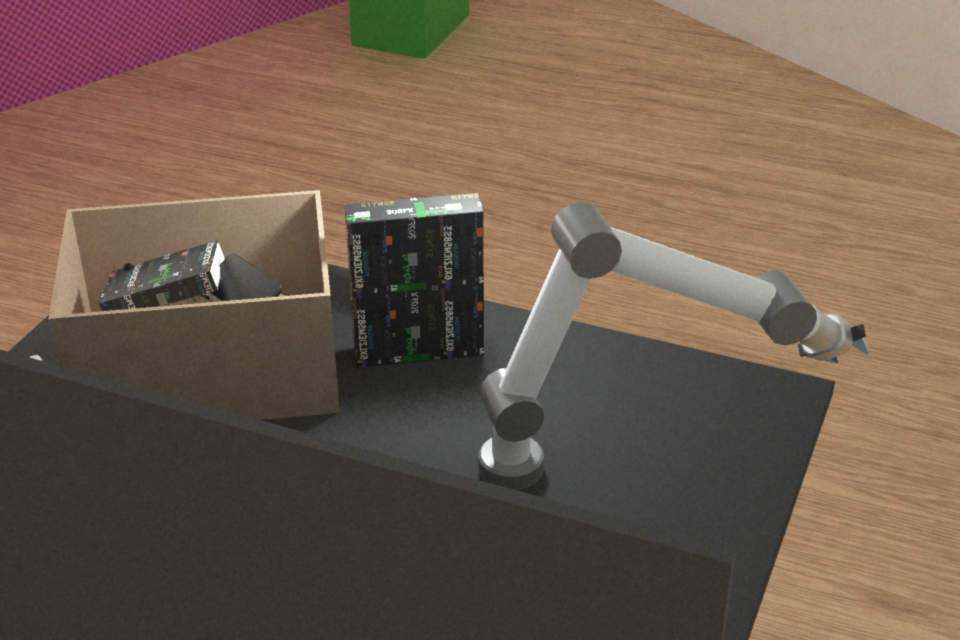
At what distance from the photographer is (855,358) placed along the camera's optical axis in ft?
12.625

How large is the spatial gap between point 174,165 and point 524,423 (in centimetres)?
290.7

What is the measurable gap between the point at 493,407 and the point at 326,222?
244.5 centimetres

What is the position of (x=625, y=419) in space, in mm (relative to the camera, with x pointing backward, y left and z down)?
(-2241, -222, 152)

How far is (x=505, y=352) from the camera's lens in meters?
2.380

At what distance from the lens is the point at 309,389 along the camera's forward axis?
2224mm

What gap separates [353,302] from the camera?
2273 mm

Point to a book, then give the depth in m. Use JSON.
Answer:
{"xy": [164, 279], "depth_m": 2.221}

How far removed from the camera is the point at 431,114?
4.960m

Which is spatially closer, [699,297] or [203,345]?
[699,297]

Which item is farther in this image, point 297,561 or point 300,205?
point 300,205

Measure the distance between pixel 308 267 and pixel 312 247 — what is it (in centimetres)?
4.0

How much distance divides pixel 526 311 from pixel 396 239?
0.344 m

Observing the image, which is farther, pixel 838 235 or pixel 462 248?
pixel 838 235

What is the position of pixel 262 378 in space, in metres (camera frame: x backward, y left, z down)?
(-2.199, 0.326, 0.088)

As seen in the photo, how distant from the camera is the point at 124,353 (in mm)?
2138

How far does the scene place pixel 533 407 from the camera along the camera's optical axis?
2036 mm

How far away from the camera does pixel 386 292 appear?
227.2cm
